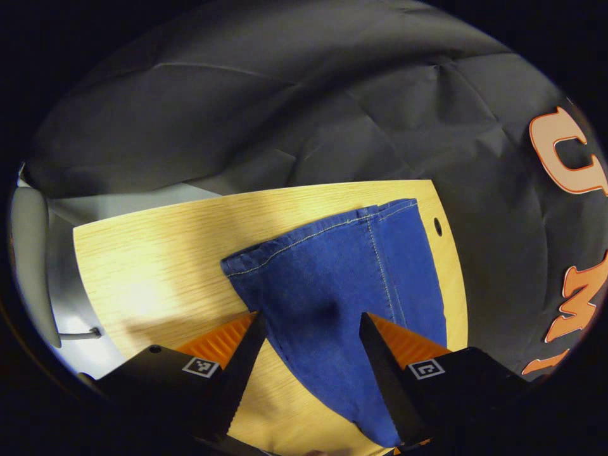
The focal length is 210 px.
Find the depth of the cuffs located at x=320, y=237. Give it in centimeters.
21
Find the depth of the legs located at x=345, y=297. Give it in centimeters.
20
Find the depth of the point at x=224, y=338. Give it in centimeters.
10
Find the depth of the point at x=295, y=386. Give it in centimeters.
14
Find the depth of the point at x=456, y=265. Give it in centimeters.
53
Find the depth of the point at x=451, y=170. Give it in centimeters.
52
